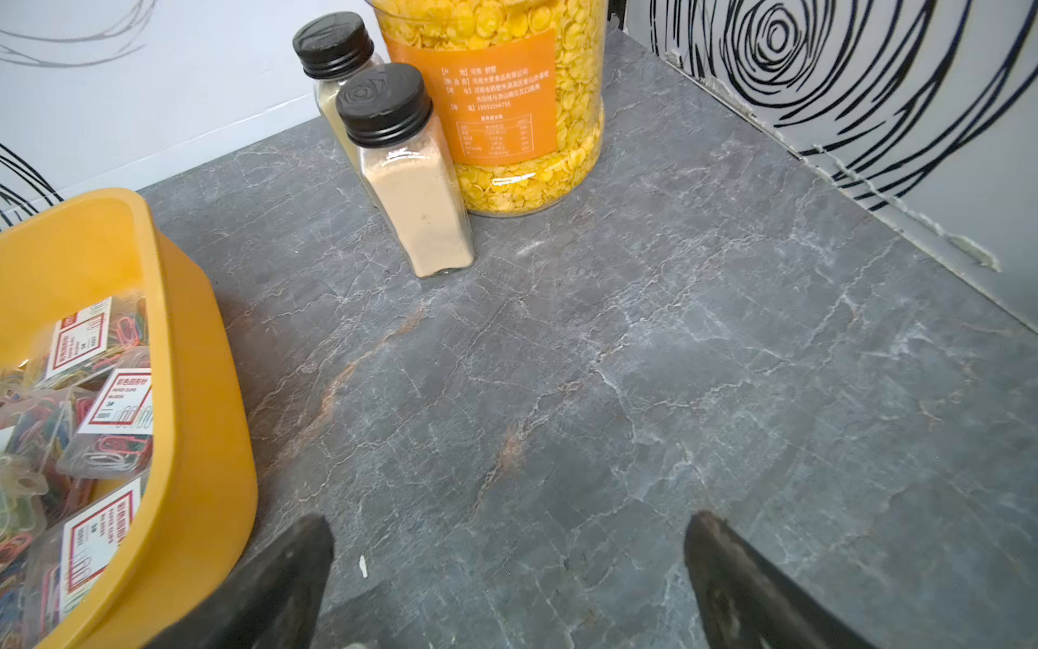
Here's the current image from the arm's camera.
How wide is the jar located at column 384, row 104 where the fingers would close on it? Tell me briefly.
roughly 1.8 inches
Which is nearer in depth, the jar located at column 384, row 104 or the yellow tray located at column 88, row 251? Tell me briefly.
The closer one is the jar.
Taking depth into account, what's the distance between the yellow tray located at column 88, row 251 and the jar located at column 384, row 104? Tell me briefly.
About 9.2 inches, straight-line.
